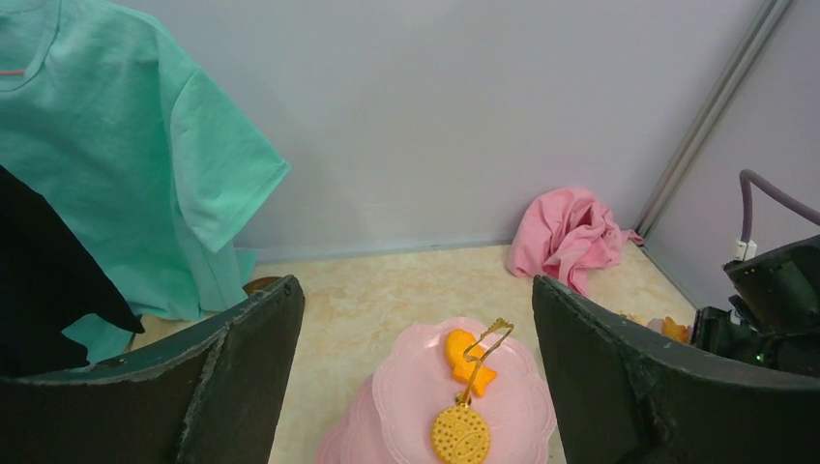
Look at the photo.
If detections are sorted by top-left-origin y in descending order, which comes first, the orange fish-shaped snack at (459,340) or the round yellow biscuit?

the round yellow biscuit

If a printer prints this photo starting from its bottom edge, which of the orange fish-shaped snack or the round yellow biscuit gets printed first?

the round yellow biscuit

